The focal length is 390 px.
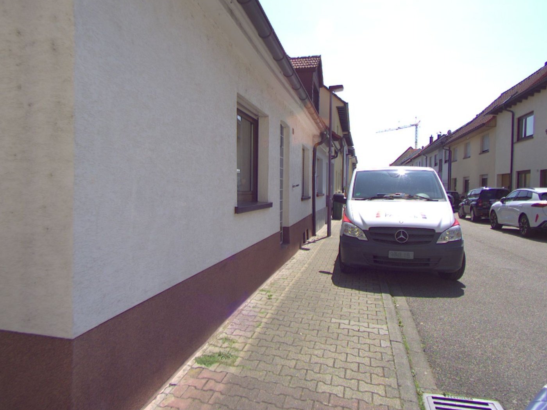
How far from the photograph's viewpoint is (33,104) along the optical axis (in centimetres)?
195

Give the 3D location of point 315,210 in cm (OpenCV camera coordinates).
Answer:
(129, 16, 1217)

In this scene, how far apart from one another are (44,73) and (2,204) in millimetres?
714

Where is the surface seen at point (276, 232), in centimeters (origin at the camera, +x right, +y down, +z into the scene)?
(4, 45, 666)

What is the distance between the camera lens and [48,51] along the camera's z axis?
1.90 m

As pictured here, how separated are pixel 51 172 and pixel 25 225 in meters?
0.32

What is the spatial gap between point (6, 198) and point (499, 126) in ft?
93.9

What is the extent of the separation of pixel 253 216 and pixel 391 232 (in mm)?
2302

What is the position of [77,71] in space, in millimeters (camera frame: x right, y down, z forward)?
(-1011, -664, 1916)

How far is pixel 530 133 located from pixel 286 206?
77.4 ft

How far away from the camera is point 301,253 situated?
8.66m

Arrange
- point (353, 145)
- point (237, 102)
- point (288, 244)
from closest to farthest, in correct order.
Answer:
point (237, 102)
point (288, 244)
point (353, 145)

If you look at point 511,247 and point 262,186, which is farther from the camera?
point 511,247

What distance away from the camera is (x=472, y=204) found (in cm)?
1974

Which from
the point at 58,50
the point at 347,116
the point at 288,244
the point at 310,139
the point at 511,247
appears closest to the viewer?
the point at 58,50

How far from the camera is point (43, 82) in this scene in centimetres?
193

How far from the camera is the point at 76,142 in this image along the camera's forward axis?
1.92 metres

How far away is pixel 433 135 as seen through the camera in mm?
68291

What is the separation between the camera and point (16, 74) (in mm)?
1959

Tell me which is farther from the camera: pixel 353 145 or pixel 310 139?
pixel 353 145

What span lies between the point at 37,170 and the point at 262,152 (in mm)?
4328

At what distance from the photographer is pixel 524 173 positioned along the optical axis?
879 inches

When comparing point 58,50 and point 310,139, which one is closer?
point 58,50
